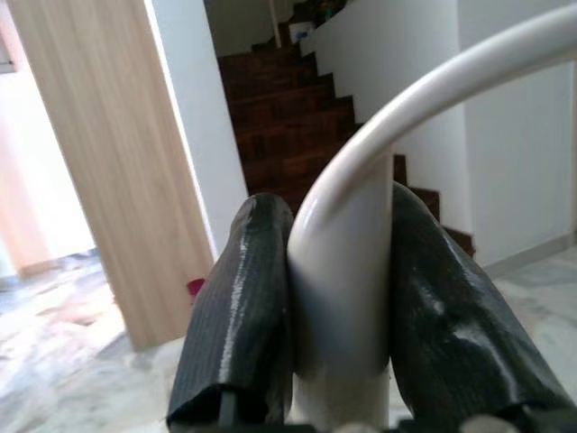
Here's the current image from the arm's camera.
farthest of the spot at pixel (174,81) and the spot at pixel (352,401): spot at pixel (174,81)
depth of the spot at pixel (202,149) (cm): 102.4
measured depth of the spot at pixel (150,13) (cm): 106.9
